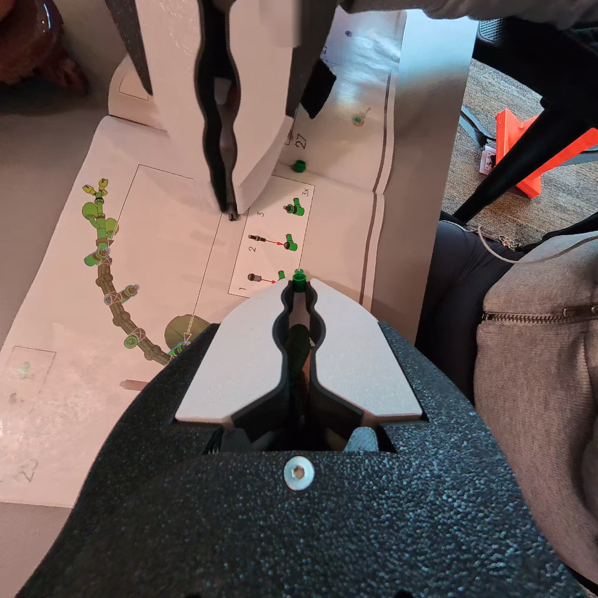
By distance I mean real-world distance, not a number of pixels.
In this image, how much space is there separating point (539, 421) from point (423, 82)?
0.875 feet

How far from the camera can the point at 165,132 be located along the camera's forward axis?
15.5cm

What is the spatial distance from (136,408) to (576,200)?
185.9 centimetres

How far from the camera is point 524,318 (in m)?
0.19

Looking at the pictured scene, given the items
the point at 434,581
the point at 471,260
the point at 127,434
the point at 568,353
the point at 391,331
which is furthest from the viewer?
the point at 471,260

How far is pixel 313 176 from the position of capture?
16.7 centimetres

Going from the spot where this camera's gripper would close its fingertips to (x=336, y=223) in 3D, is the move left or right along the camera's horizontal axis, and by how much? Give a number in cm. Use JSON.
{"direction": "right", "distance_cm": 2.4}

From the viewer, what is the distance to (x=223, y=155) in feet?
0.52

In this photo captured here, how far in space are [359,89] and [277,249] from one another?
0.475 feet

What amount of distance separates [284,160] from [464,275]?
26.2 cm

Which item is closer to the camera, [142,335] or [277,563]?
[277,563]

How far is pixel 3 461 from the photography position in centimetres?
11.0

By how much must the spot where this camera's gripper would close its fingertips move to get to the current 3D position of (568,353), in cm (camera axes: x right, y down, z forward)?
(17.0, 4.3, 1.4)

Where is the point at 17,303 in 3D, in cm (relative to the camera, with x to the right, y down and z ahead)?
(-13.8, 0.2, 12.3)

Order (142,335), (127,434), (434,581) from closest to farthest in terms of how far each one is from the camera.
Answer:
(434,581) → (127,434) → (142,335)

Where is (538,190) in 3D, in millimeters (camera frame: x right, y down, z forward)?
(1063, -479, 1111)

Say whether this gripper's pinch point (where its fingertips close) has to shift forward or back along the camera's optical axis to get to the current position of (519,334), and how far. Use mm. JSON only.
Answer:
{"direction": "forward", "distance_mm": 45}

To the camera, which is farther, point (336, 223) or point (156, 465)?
point (336, 223)

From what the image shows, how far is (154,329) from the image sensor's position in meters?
0.13

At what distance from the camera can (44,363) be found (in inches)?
4.73

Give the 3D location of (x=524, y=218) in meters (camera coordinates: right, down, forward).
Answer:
(1.015, -0.362, 1.128)

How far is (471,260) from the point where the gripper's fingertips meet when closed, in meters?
0.28

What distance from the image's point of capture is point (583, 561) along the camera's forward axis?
0.17m

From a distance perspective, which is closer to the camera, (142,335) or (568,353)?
(142,335)

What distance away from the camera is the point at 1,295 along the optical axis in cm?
12.3

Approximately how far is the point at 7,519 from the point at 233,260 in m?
0.15

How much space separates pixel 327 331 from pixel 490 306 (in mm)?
198
